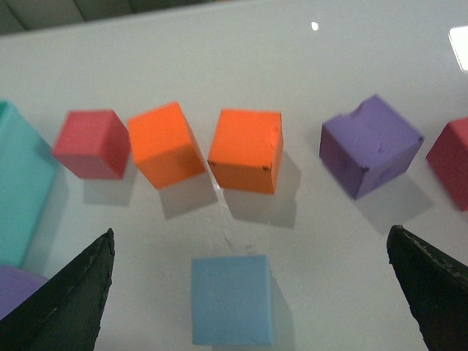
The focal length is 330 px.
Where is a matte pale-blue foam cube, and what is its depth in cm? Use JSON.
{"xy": [230, 286], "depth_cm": 24.1}
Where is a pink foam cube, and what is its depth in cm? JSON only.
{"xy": [91, 147], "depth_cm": 34.6}
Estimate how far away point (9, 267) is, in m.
0.30
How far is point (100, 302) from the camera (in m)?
0.09
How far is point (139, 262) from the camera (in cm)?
33.6
